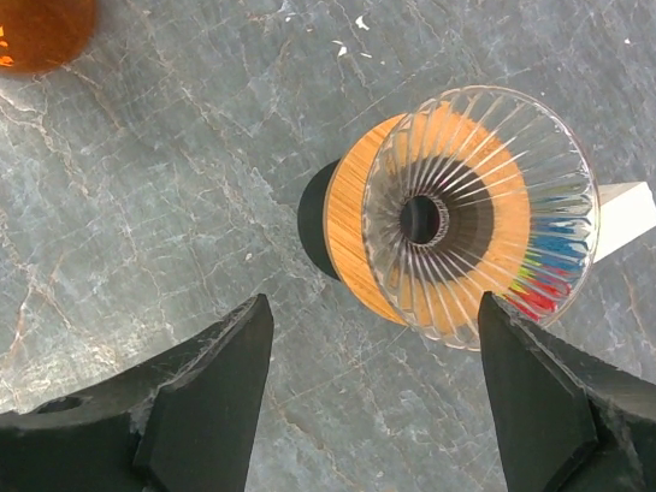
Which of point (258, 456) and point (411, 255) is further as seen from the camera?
point (258, 456)

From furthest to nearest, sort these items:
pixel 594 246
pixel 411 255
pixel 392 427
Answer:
pixel 392 427 → pixel 411 255 → pixel 594 246

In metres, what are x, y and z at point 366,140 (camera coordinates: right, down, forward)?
(0.018, -0.046, 0.228)

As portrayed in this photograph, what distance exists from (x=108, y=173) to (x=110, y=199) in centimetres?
1.6

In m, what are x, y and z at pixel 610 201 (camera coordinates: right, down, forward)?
(0.190, -0.030, 0.331)

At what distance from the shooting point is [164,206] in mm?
351

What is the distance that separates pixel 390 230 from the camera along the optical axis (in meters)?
0.219

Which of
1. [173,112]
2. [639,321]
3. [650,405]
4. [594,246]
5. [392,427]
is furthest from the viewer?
[639,321]

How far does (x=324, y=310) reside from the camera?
0.375 m

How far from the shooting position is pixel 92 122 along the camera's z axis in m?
0.341

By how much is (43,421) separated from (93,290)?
0.301 meters

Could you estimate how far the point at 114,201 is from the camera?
1.134ft

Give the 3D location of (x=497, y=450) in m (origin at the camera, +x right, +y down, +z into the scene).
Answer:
(0.138, 0.166, 0.407)

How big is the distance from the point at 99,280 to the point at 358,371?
0.184 metres

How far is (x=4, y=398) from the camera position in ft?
1.111

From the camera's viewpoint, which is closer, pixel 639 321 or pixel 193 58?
pixel 193 58

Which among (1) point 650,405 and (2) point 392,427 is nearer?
(1) point 650,405

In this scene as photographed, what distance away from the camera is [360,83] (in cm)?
37.3

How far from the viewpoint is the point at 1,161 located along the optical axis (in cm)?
33.3

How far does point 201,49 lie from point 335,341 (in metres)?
0.218

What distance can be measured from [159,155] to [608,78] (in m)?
0.358

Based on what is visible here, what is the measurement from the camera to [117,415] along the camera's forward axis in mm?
69

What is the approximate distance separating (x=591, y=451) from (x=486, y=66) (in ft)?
1.228
